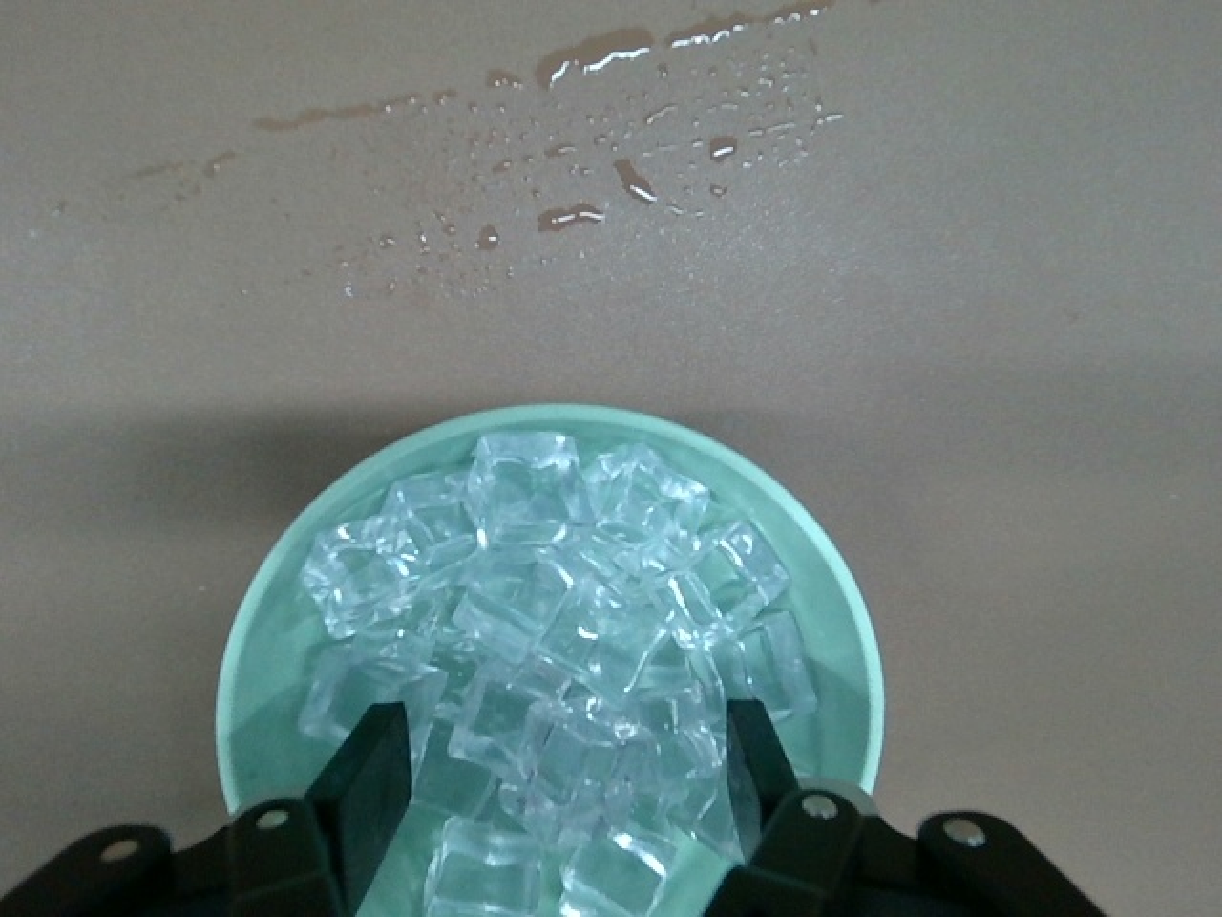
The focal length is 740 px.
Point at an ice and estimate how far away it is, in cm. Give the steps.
Position in the image: (527, 497)
Edge pixels: (468, 489), (582, 486)
Apparent size = √((582 − 468)² + (489 − 486)²) = 114 px
Real size ≈ 2.5 cm
Distance from the camera = focal length × real size / apparent size = 740 × 2.5 / 114 = 16.2 cm
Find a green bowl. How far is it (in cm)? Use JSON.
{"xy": [264, 759], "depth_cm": 15.4}
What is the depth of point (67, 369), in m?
0.183
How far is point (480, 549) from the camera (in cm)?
16.3
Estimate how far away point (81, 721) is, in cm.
19.6
